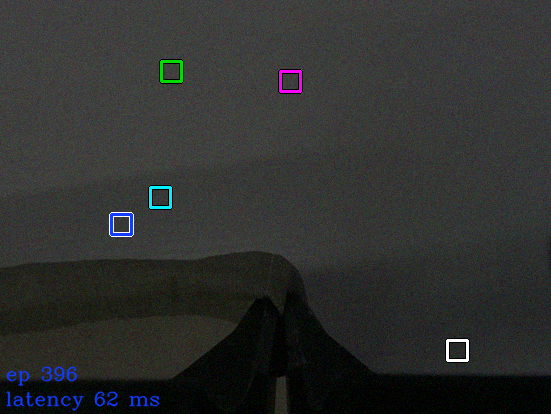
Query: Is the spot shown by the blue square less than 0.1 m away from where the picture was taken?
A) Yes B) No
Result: B)
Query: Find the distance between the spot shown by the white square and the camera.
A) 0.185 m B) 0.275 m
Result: B)
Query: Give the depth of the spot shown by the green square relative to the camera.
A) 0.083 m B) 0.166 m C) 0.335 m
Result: C)
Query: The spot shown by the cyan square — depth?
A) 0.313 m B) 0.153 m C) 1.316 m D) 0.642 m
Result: A)
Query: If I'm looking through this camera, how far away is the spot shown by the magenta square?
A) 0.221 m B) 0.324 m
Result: B)
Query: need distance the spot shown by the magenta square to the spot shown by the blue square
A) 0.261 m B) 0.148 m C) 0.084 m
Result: B)
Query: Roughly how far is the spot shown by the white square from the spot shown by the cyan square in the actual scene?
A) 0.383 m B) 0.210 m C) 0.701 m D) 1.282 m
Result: B)
